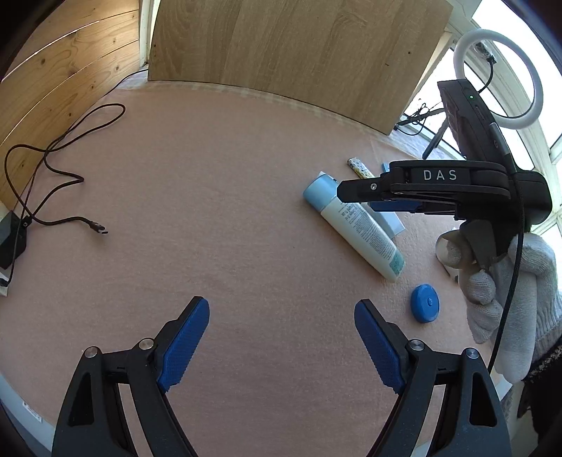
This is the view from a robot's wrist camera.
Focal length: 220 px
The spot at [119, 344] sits 13 cm from the camera.
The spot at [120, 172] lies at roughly 19 cm from the camera.
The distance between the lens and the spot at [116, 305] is 14 cm.
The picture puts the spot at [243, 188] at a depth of 23 cm.
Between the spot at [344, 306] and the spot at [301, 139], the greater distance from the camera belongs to the spot at [301, 139].
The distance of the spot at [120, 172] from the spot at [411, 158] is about 52 cm.
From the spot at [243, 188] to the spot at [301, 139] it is 14 cm.
